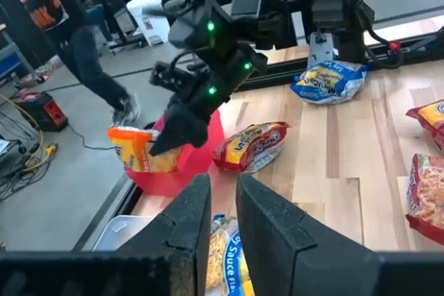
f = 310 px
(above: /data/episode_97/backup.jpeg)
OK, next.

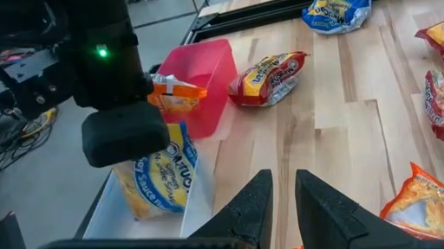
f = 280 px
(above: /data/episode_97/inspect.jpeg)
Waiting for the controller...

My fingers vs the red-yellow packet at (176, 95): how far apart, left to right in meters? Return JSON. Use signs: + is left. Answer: {"left_m": 0.121}
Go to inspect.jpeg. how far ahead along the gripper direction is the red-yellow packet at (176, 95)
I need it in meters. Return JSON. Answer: {"value_m": 0.279}
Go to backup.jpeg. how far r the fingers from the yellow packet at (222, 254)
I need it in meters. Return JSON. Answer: {"value_m": 0.284}
